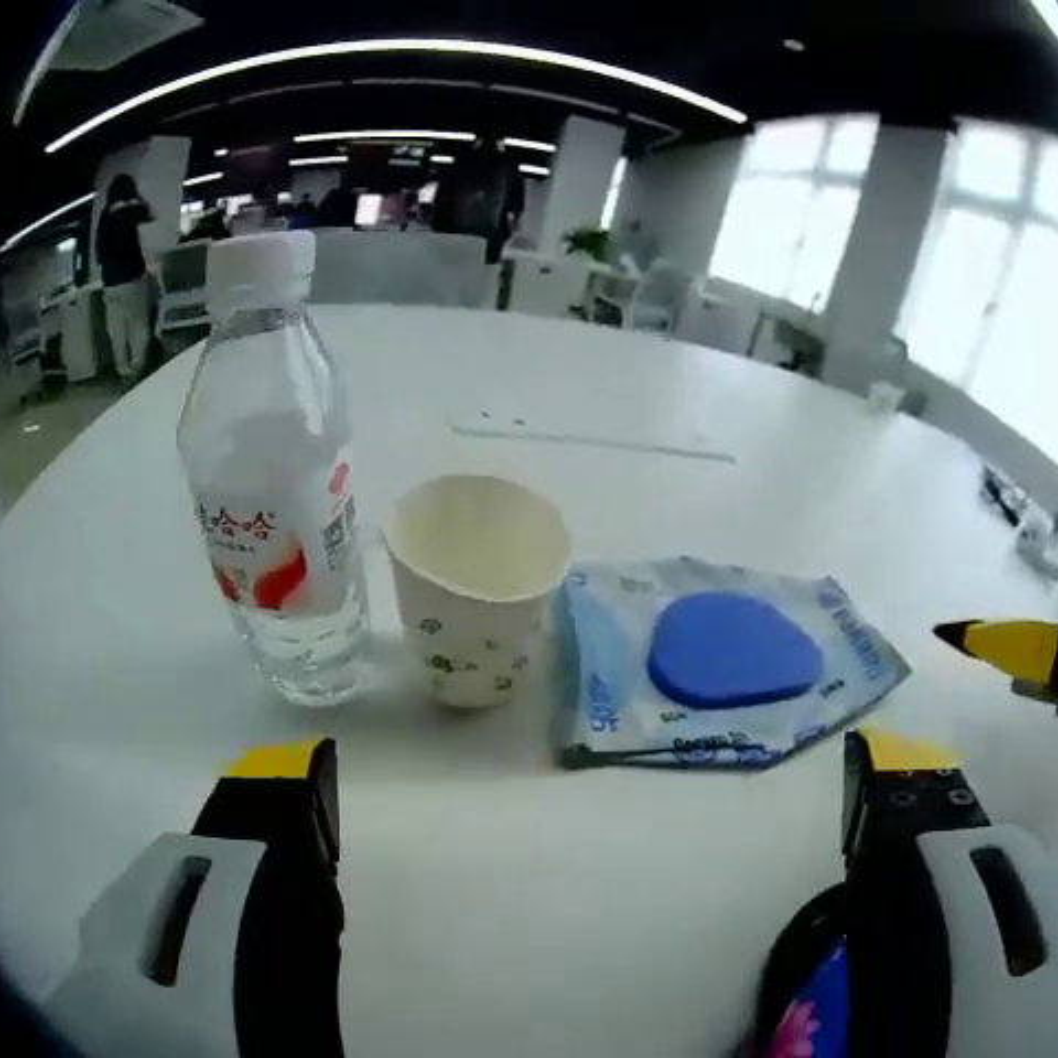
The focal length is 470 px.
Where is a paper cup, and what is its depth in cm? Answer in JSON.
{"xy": [477, 545], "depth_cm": 18.7}
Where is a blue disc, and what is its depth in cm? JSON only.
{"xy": [728, 651], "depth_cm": 23.5}
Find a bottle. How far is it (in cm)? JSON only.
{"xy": [267, 430], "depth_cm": 10.4}
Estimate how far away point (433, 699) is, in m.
0.193
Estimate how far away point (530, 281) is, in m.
2.649
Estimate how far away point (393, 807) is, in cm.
14.8
